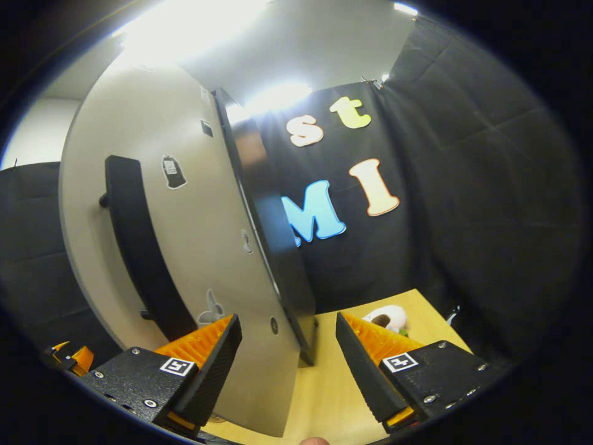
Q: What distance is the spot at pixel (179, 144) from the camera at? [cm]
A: 22.2
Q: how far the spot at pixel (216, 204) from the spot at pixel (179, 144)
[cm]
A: 12.0
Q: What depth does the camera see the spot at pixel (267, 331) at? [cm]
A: 30.1
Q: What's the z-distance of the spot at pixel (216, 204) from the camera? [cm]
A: 28.4
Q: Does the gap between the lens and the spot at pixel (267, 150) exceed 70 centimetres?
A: yep
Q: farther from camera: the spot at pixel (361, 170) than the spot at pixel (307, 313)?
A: yep
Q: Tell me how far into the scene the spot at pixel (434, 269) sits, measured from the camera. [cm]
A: 80.6
